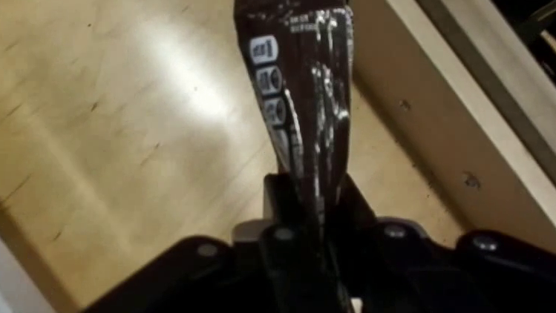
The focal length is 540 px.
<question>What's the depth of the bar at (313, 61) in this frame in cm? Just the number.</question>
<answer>14.7</answer>
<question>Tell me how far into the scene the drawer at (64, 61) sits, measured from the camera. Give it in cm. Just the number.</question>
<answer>34.1</answer>
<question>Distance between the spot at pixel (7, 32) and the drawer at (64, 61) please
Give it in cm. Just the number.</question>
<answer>4.2</answer>
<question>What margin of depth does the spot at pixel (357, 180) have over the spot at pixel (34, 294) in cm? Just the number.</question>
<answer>15.9</answer>
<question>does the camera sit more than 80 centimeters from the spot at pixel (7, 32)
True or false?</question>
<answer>False</answer>
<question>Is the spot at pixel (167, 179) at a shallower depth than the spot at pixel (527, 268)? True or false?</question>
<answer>False</answer>
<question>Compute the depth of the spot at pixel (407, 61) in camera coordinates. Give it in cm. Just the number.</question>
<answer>30.8</answer>
